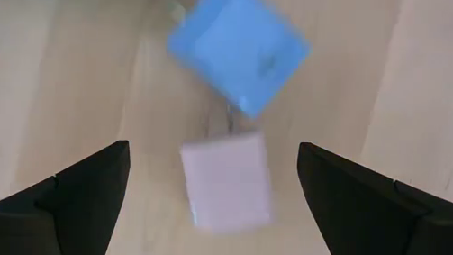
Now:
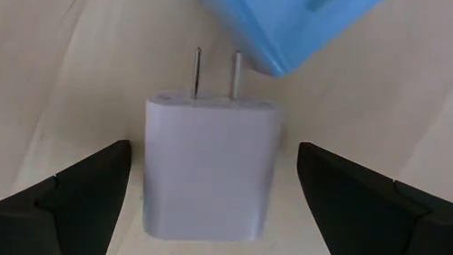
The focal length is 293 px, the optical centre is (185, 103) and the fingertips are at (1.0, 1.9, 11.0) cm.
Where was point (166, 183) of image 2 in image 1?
[201, 197]
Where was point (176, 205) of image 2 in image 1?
[210, 210]
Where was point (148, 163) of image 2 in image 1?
[187, 187]
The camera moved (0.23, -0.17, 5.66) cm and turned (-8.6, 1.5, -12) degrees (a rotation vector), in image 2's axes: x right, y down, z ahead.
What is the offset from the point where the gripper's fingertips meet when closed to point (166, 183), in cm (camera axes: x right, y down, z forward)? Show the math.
In image 1: (201, 197)
Lens distortion: small
With the camera's turn undone = (201, 197) rotated by (8.6, -1.5, 12) degrees = (178, 151)
Shift in y = 151 - 183 = -32 px
Pixels from centre = 151 - 103 = 48 px
Depth = (focal length * move down - pixels from centre * move ahead) / shift = (293 * (-0.17) - 48 * 5.66) / (-32) = (-49.81 - 271.68) / (-32) = -321.49 / (-32) = 10.0 cm
Right of the camera = (x - centre x) * depth / focal length = (166 - 185) * 10.0 / 293 = -0.6 cm
Down from the camera = (y - centre y) * depth / focal length = (183 - 103) * 10.0 / 293 = 2.7 cm
Offset = (right, down, depth) - fingertips = (-0.6, 2.7, 10.0) - (1.0, 1.9, 11.0) = (-1.6, 0.8, -1.0) cm
Would the fingertips close on that exact spot? yes
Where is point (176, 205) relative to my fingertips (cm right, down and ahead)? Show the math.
In image 1: (210, 210)
Lens distortion: small
With the camera's turn undone = (210, 210) rotated by (8.6, -1.5, 12) degrees = (184, 165)
Shift in y = 165 - 205 = -40 px
Pixels from centre = 165 - 103 = 62 px
Depth = (focal length * move down - pixels from centre * move ahead) / shift = (293 * (-0.17) - 62 * 5.66) / (-40) = (-49.81 - 350.92) / (-40) = -400.73 / (-40) = 10.0 cm
Right of the camera = (x - centre x) * depth / focal length = (176 - 185) * 10.0 / 293 = -0.3 cm
Down from the camera = (y - centre y) * depth / focal length = (205 - 103) * 10.0 / 293 = 3.5 cm
Offset = (right, down, depth) - fingertips = (-0.3, 3.5, 10.0) - (1.0, 1.9, 11.0) = (-1.3, 1.6, -1.0) cm
Would the fingertips close on that exact spot? maybe
